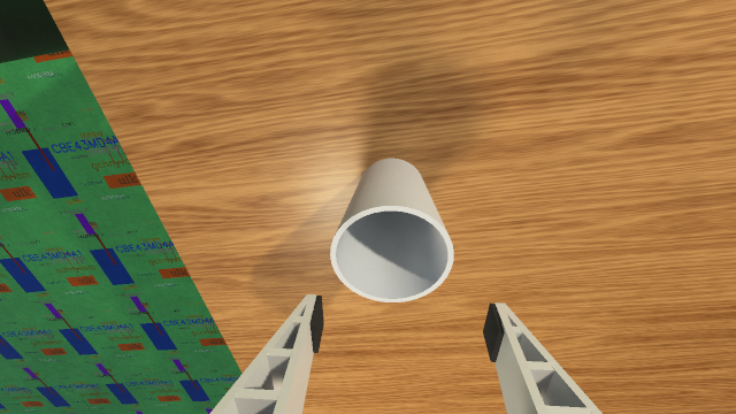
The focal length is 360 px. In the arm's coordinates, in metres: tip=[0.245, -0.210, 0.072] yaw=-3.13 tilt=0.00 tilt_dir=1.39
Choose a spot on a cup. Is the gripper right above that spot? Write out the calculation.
Cup: pixel (391, 238)
Spot straight below the gripper: (399, 187)
Offset right in the image ≈ -0.003 m
Offset up in the image ≈ -0.025 m
Image right, in the arm's axes = (cos(yaw), sin(yaw)) = (cos(-3.13), sin(-3.13)) = (-1.000, -0.012)
Image up, in the arm's axes = (-sin(yaw), cos(yaw)) = (0.012, -1.000)
Move = offset right × image right + offset up × image up = -0.003 × (-1.000, -0.012) + (-0.025) × (0.012, -1.000) = (0.003, 0.025) m
Goal = tip + move = (0.245, -0.210) + (0.003, 0.025) = (0.248, -0.185) m
Length of the move = √(0.003² + 0.025²) = 0.025 m
Lined up (within 0.02 m)? 0.025 ≥ 0.02, so no
